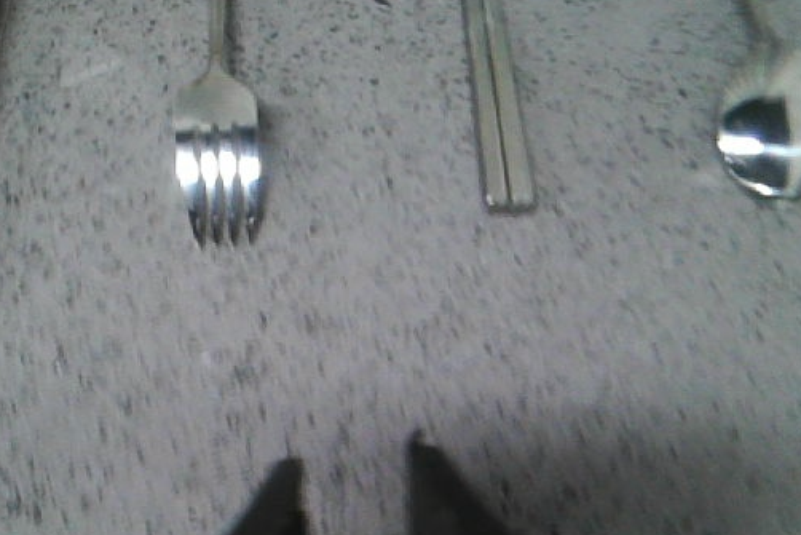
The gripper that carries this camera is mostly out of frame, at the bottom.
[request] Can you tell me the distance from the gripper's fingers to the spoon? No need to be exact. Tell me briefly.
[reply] Distance from the fingertips to the spoon: 19 cm.
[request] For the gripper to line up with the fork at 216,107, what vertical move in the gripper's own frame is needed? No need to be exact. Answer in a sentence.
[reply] Seen from the wrist camera, the fork at 216,107 sits off the gripper axis vertically, at 4 cm up.
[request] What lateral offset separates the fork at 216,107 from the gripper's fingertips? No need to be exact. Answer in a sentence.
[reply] In the left-right direction, the fork at 216,107 is displaced from the claw by 4 cm left.
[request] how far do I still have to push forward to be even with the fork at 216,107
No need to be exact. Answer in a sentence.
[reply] Moving straight along its axis, the tool tip reaches the level of the fork at 216,107 after 14 cm.
